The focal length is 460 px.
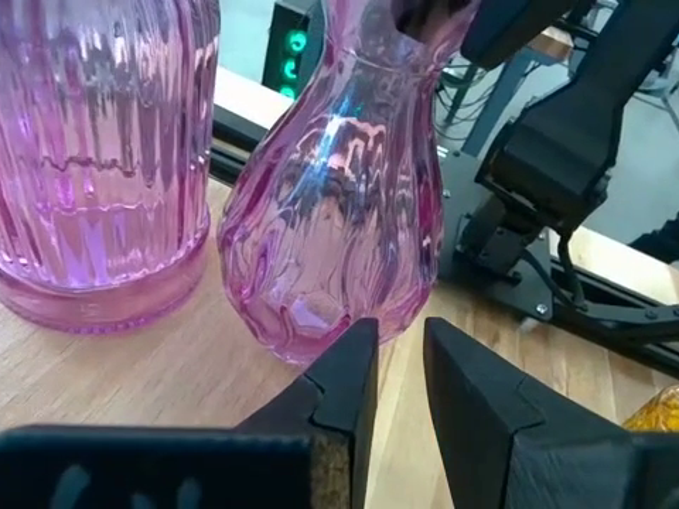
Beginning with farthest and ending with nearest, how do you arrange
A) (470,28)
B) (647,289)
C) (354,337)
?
(647,289) > (354,337) > (470,28)

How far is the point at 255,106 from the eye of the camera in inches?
20.41

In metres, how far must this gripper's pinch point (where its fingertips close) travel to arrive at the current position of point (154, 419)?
0.072

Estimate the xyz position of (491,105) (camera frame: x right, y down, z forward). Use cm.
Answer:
(45.0, -44.0, 133.1)

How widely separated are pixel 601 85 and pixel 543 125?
42mm

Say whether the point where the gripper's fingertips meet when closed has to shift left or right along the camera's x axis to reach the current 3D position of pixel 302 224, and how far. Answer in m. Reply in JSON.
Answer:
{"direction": "left", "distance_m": 0.024}

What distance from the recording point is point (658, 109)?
377.4 cm

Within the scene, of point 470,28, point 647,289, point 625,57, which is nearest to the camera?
point 470,28

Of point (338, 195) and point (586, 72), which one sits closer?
point (338, 195)

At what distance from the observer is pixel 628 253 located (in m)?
0.514

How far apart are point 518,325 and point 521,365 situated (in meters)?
0.041

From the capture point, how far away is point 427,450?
0.294 m

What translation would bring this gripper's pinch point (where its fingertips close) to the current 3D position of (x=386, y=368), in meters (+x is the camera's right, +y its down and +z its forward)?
(0.019, 0.063, 0.222)

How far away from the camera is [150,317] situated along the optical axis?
0.143 metres

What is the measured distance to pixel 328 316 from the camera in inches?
4.16

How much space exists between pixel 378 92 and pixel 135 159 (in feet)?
0.189

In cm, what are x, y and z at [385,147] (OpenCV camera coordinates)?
(0.9, -2.1, 9.1)

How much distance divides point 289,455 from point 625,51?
1.112ft

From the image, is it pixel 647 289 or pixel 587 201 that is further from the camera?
pixel 647 289

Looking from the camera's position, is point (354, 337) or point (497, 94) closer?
point (354, 337)

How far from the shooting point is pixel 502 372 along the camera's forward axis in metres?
0.074

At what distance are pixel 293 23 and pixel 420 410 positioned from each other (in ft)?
5.714

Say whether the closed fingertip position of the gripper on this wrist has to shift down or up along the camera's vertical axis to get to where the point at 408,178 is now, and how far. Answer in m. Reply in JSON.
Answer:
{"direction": "up", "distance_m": 0.036}

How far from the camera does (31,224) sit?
110 mm

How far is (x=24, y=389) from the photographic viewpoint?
122 millimetres

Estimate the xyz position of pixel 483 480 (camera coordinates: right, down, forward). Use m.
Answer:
(0.022, 0.034, 0.068)

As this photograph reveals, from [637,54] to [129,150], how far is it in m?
0.309
